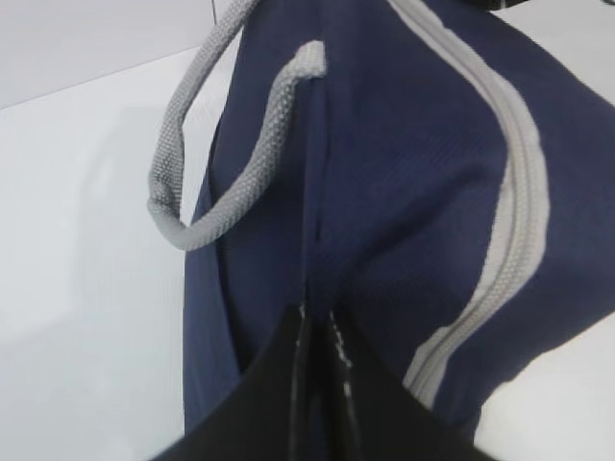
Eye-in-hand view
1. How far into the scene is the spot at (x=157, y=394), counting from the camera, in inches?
Looks like 12.4 inches.
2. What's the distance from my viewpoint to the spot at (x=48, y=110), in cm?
48.8 centimetres.
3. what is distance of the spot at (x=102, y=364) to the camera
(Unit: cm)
The depth is 32.6 centimetres.
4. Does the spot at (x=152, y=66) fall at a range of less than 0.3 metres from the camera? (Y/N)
N
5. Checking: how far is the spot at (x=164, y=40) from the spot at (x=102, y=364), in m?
That's roughly 0.366 metres.
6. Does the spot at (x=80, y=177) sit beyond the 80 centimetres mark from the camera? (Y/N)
N
